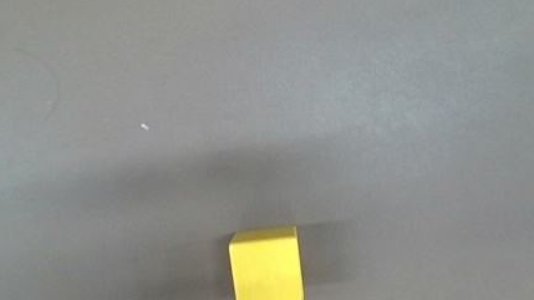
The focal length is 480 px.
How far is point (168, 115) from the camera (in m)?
0.377
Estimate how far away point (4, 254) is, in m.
0.400
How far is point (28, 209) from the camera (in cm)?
39.3
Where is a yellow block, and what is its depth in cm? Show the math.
Position in the image: (264, 257)
Edge pixels: (231, 272), (300, 264)
Apparent span = sqrt((300 - 231)**2 + (272 - 264)**2) = 69 px
Physical span ~ 5.0 cm
Distance = focal length * physical span / apparent span = 480 * 5.0 / 69 = 34.8 cm
